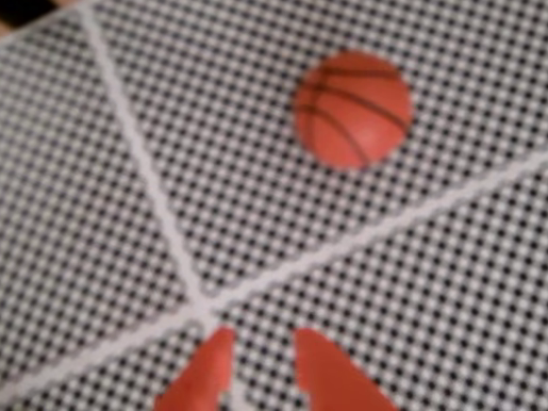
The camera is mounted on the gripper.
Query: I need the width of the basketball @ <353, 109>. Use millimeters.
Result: ~55 mm
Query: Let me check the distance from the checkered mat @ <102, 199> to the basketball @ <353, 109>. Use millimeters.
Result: ~156 mm
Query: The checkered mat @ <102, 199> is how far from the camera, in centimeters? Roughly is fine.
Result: ~22 cm
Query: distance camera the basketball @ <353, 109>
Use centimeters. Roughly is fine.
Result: ~17 cm
